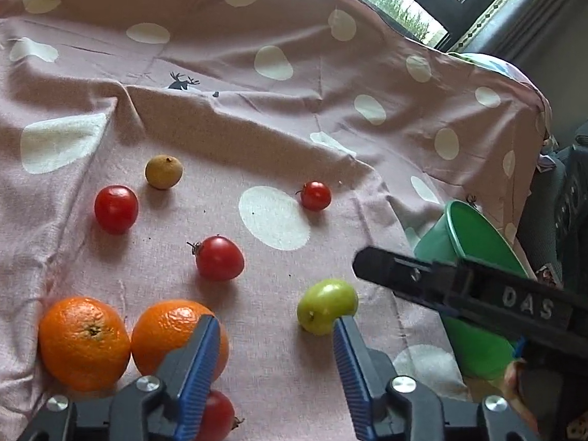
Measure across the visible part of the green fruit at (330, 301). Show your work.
Real span ~ 4.3 cm
Edges: (300, 325), (351, 285)
Span in the image = sqrt((351 - 300)**2 + (325 - 285)**2) = 65 px
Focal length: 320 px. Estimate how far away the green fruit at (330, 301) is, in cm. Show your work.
Distance = focal length * real span / span in the image = 320 * 4.3 / 65 = 21.2 cm
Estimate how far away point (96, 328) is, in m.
0.11
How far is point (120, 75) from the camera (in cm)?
27.4
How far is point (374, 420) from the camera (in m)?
0.07
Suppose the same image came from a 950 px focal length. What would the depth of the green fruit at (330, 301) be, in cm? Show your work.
Distance = focal length * real span / span in the image = 950 * 4.3 / 65 = 62.8 cm
